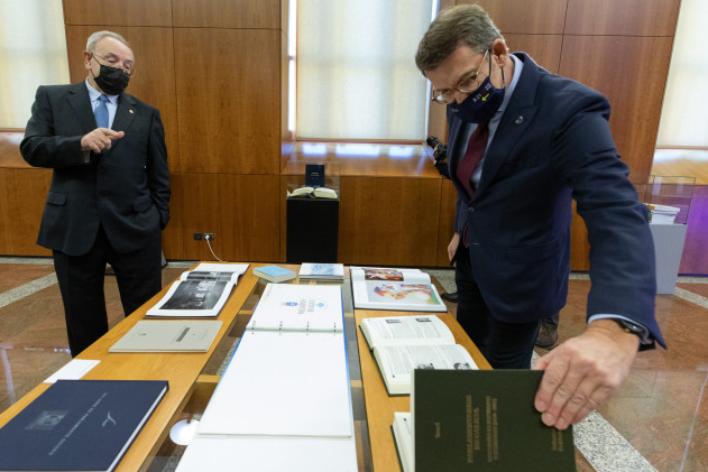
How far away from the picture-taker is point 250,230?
3895mm

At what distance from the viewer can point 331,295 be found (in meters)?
1.42

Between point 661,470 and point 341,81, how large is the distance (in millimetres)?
4003

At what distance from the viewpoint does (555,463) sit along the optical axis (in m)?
0.61

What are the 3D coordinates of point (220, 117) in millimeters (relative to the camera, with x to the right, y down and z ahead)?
(-1215, -1079, 3643)

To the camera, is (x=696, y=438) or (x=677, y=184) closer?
(x=696, y=438)

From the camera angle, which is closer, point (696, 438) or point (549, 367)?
point (549, 367)

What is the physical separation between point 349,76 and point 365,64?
0.69 feet

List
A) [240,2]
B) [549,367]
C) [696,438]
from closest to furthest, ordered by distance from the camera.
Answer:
1. [549,367]
2. [696,438]
3. [240,2]

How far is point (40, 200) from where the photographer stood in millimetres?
3781

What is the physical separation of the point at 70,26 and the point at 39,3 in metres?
1.28

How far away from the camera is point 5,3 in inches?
160

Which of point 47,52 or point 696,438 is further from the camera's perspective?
point 47,52

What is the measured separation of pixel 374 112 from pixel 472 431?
4.26 m

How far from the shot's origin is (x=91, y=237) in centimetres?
163

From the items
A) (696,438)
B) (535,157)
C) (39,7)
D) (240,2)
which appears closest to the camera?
(535,157)

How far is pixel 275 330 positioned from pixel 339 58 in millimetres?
3894

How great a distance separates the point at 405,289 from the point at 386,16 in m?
3.74

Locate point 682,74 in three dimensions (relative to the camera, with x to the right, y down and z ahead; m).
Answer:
(3.55, -1.76, 4.65)

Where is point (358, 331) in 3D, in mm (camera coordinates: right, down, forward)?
(10, 274, 1196)

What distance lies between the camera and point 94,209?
5.37ft

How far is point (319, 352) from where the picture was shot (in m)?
1.02

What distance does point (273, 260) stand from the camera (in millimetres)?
3981
